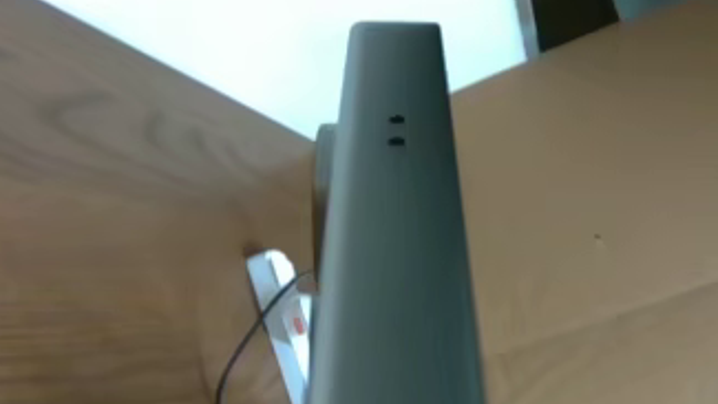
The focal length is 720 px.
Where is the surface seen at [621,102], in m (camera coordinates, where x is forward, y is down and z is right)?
(1.025, -0.143, 0.381)

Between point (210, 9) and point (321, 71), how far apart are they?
24.4cm

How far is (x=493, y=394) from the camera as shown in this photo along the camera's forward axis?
1032 mm

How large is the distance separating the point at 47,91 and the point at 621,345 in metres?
0.80

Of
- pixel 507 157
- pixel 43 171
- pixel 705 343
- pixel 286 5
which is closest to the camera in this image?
pixel 43 171

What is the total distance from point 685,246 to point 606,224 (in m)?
0.11

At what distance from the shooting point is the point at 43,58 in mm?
567

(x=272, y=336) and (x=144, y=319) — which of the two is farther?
(x=272, y=336)

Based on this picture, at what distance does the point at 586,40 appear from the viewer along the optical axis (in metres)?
1.06

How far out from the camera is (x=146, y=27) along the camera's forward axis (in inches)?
27.29

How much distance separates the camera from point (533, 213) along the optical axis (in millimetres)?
1049

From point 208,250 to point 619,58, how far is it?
669mm

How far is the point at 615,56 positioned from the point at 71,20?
0.73m

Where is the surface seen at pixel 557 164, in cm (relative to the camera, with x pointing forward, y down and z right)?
(104.7, -5.5, 29.4)

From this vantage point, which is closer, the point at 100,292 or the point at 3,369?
the point at 3,369

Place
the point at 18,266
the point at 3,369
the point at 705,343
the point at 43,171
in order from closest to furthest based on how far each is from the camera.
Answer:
the point at 3,369
the point at 18,266
the point at 43,171
the point at 705,343

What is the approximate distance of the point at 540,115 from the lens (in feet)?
3.49

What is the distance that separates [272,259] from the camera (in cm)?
76.3

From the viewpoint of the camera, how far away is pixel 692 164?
0.98m

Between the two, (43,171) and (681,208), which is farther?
(681,208)

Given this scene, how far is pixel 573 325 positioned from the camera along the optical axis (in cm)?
101.3

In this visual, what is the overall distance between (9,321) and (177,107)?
0.37 m

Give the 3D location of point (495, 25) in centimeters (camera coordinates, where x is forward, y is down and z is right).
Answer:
(94.6, -22.9, 18.0)
